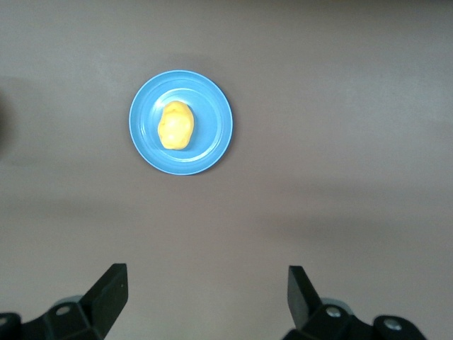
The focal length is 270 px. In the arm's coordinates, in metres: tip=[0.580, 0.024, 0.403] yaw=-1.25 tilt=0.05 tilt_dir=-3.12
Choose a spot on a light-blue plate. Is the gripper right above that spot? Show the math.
Light-blue plate: pixel (189, 88)
Where the gripper would land: (223, 169)
Offset right in the image ≈ -0.064 m
Offset up in the image ≈ 0.160 m
Image right, in the arm's axes = (cos(yaw), sin(yaw)) = (cos(-1.25), sin(-1.25)) = (0.315, -0.949)
Image up, in the arm's axes = (-sin(yaw), cos(yaw)) = (0.949, 0.315)
Move = offset right × image right + offset up × image up = -0.064 × (0.315, -0.949) + 0.160 × (0.949, 0.315) = (0.132, 0.111) m
New position = tip + move = (0.580, 0.024) + (0.132, 0.111) = (0.712, 0.135) m
Length of the move = √(0.132² + 0.111²) = 0.172 m
Lined up (within 0.02 m)? 0.172 ≥ 0.02, so no
